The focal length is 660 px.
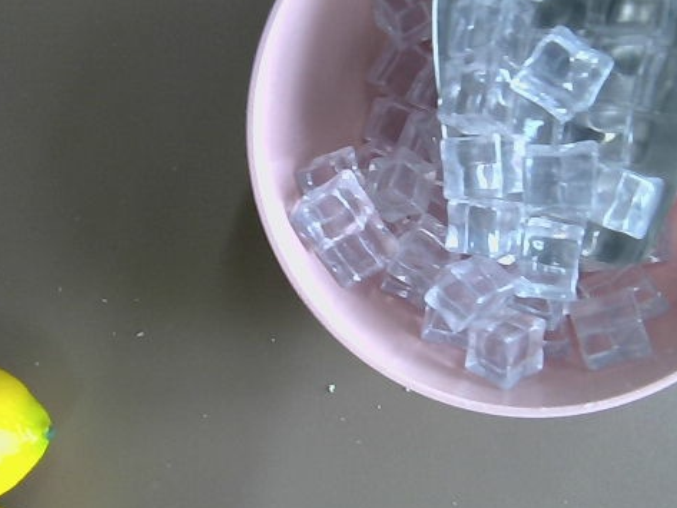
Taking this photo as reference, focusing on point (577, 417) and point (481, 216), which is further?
point (577, 417)

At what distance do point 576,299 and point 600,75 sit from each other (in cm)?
8.6

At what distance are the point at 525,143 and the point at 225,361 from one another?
183 millimetres

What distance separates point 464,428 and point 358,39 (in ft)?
0.642

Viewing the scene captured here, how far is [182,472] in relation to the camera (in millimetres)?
337

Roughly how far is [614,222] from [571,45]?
0.065 m

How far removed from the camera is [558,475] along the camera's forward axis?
33.5 centimetres

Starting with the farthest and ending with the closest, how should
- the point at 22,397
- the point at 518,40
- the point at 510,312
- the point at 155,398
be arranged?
the point at 155,398
the point at 22,397
the point at 510,312
the point at 518,40

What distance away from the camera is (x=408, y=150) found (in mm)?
269

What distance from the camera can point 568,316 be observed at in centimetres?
25.9

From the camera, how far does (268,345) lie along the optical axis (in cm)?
33.5

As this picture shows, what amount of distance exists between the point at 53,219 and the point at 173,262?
0.211 feet

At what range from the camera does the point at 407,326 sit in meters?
0.267

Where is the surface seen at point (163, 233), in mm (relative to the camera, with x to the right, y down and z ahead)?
(-88, -10, 334)

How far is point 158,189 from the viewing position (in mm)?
334

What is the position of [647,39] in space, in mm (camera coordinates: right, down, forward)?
(108, -75, 231)

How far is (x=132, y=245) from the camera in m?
0.335

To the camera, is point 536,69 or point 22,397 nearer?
point 536,69

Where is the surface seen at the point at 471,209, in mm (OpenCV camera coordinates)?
(50, -17, 248)

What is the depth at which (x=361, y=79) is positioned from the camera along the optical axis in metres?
0.290

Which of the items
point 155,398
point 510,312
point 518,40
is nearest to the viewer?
point 518,40

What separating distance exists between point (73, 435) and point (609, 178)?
280 mm

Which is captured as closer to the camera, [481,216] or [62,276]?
[481,216]
